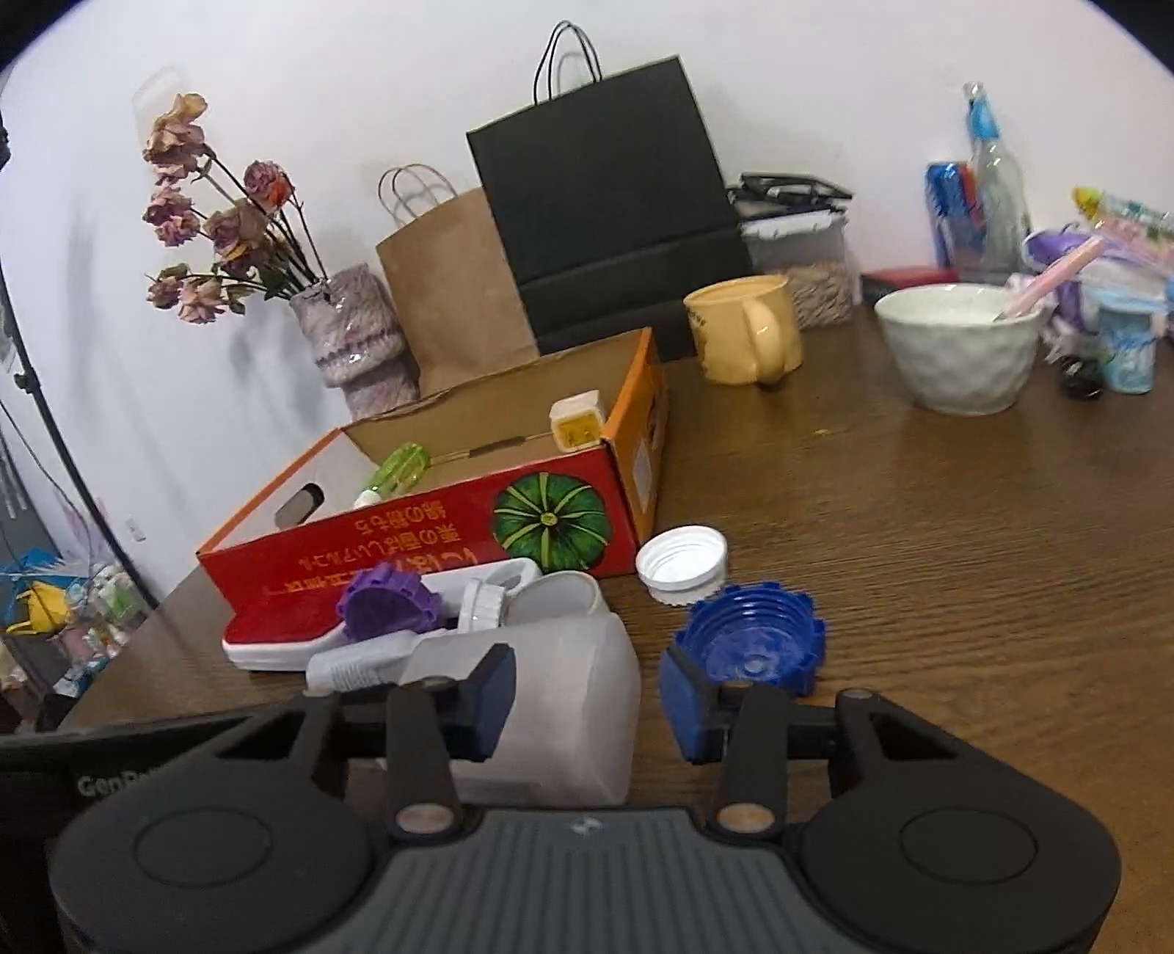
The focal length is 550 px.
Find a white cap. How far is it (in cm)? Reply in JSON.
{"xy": [679, 564], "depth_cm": 24.0}
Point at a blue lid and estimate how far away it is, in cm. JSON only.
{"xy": [764, 630], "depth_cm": 19.6}
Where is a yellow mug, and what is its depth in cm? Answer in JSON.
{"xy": [743, 326], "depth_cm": 41.0}
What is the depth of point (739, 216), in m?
0.476
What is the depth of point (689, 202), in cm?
47.2
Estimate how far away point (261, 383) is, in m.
0.880
